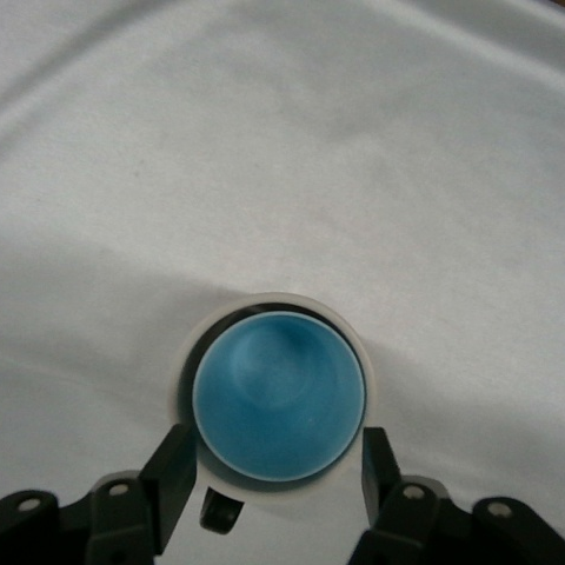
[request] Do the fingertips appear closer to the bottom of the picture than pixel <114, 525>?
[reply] No.
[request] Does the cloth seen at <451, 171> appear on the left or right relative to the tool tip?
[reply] Right, no doubt.
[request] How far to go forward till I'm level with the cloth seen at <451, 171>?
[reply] 15.0 cm in the pointing direction.
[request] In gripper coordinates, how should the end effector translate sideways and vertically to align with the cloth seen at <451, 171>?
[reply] It's 10.6 cm right and 12.7 cm up in the gripper's frame.
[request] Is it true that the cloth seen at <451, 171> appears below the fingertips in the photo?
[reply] No.
